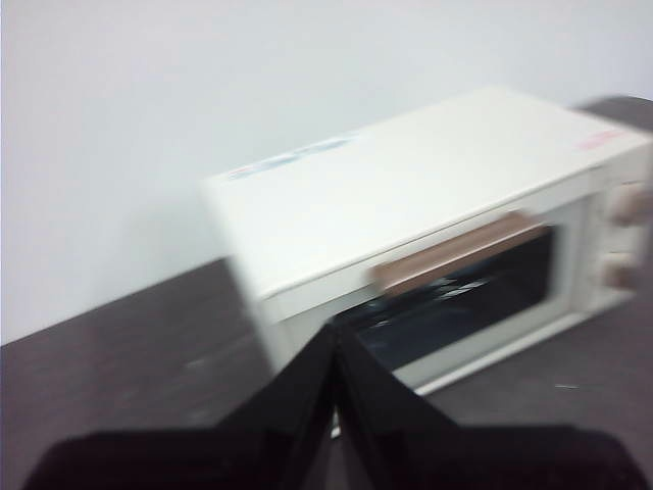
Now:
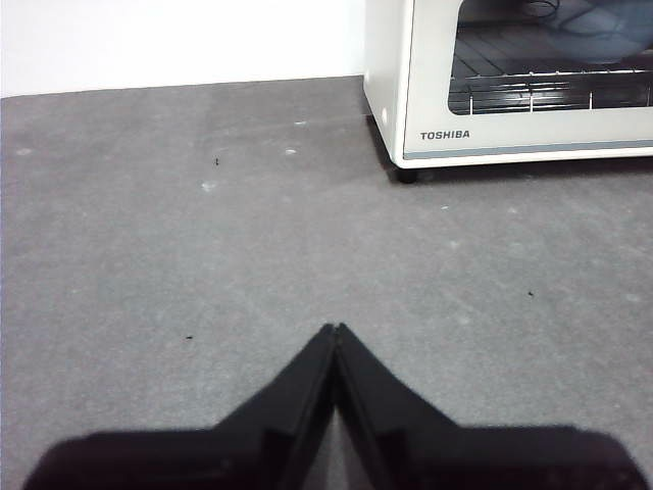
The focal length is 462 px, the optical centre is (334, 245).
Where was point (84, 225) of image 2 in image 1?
out of view
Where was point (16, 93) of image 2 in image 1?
out of view
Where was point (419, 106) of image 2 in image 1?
hidden
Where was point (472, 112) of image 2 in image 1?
hidden
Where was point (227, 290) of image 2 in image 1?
out of view
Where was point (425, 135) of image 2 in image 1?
hidden
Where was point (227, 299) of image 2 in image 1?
out of view
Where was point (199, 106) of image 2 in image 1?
[80, 368]
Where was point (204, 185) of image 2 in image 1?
out of view
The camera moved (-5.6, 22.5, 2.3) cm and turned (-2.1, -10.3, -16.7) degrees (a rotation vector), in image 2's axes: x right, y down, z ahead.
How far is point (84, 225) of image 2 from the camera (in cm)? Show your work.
Same point in image 1: out of view, so can't triangulate
Depth ≈ 37.7 cm
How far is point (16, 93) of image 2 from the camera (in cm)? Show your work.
Same point in image 1: out of view, so can't triangulate
Depth ≈ 64.0 cm
